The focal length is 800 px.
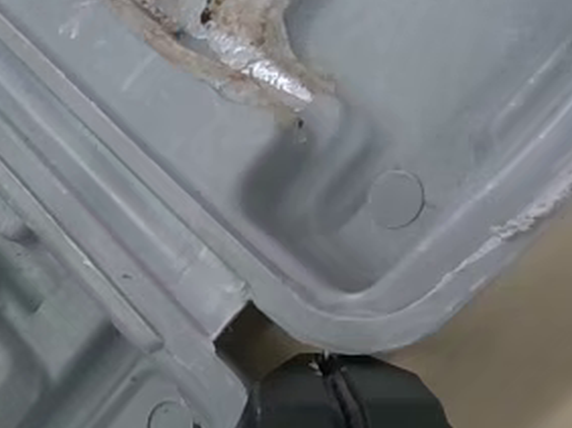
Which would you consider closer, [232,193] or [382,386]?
[382,386]

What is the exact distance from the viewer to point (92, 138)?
11.6cm

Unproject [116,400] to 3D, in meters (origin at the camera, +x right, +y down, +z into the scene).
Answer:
(-0.025, 0.027, 0.113)

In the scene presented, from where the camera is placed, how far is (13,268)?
119 mm

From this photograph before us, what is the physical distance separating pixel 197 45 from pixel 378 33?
0.03 meters

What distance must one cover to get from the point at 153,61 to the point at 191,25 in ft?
0.04

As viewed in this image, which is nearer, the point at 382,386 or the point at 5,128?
the point at 382,386

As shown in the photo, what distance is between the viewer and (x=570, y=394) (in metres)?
0.10

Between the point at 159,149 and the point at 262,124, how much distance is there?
16 millimetres

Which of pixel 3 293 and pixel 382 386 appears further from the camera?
pixel 3 293

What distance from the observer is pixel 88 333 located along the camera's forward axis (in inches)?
4.51

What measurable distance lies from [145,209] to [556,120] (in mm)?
53

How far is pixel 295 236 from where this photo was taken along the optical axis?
0.350ft

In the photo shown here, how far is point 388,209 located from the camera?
0.342 ft

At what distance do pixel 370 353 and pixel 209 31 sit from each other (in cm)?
5.6

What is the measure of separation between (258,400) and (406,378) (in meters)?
0.02

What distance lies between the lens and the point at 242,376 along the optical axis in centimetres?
9.8

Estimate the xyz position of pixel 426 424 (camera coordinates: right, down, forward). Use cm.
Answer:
(1.4, 2.1, 7.7)

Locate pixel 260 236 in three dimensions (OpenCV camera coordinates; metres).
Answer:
(-0.003, 0.003, 0.104)

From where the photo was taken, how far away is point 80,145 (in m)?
0.12

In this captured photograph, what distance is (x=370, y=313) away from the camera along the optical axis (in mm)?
95
